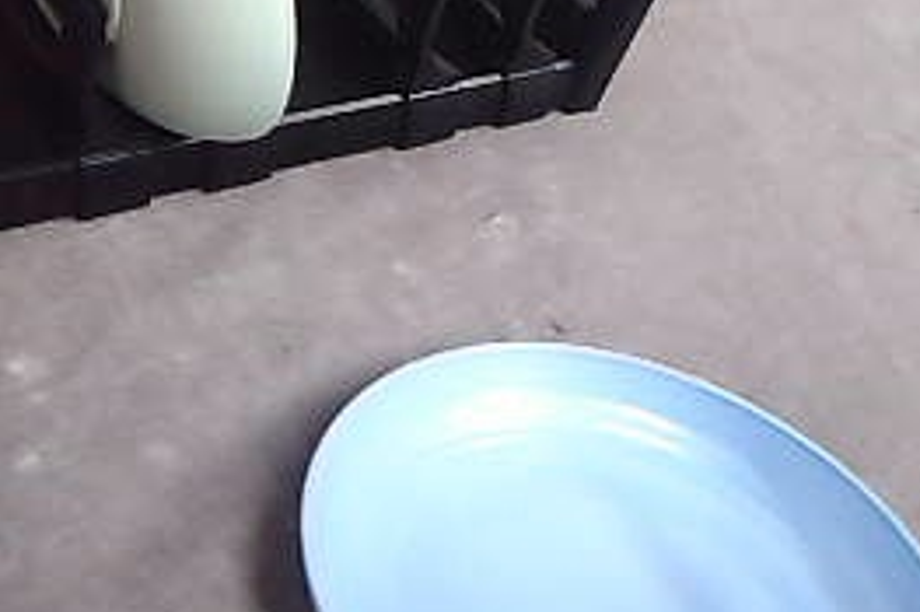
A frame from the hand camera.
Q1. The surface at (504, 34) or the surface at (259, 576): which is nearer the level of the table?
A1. surface at (259, 576)

